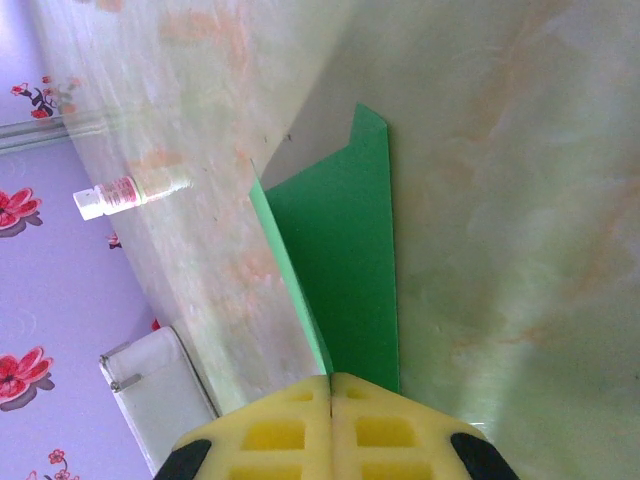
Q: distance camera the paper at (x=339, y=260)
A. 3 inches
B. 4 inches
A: B.
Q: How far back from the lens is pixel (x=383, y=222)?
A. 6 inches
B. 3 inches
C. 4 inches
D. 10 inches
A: C.
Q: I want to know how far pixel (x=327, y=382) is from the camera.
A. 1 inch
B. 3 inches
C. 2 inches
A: B.
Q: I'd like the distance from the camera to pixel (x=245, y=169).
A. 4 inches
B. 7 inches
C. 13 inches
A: B.
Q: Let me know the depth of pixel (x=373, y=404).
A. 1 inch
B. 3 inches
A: B.
